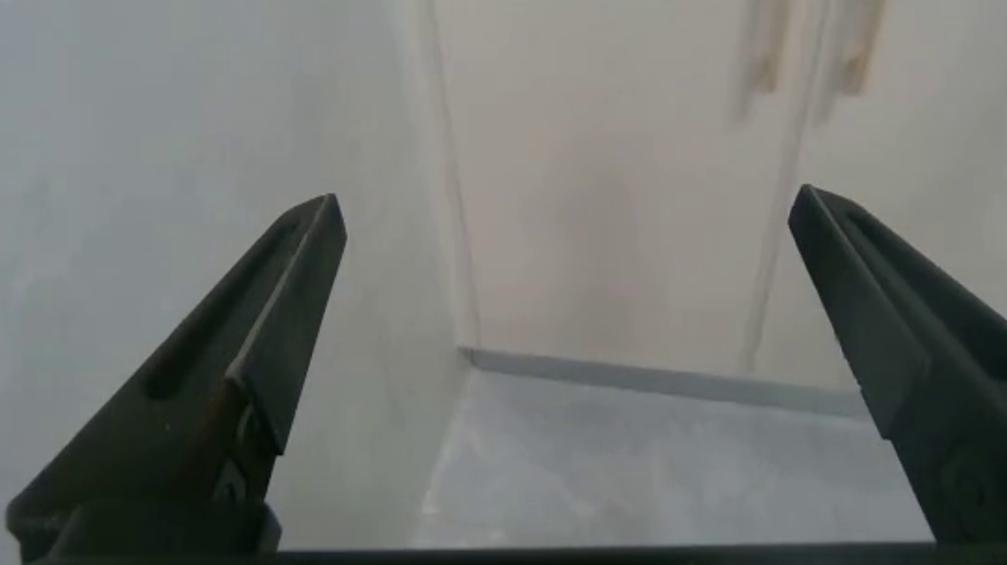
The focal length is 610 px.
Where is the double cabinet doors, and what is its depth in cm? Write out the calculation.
Position in the image: (679, 138)
Endpoints: (454, 135), (786, 135)
Span in the image = 786 - 454 = 332 px
Physical span ≈ 35.4 cm
Depth = focal length × physical span / span in the image = 610 × 35.4 / 332 = 65.0 cm
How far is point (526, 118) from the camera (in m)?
0.66
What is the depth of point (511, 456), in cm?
87.1
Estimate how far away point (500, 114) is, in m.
0.67
